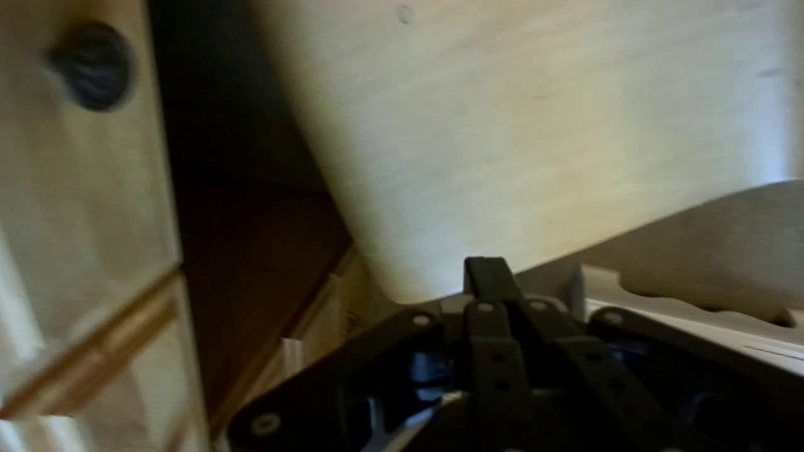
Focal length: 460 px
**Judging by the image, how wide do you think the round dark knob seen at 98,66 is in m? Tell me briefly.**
Close to 0.027 m.

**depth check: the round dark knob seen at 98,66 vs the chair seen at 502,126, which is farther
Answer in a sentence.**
That's the chair.

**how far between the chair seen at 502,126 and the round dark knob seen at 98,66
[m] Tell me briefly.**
Straight line: 0.306 m.

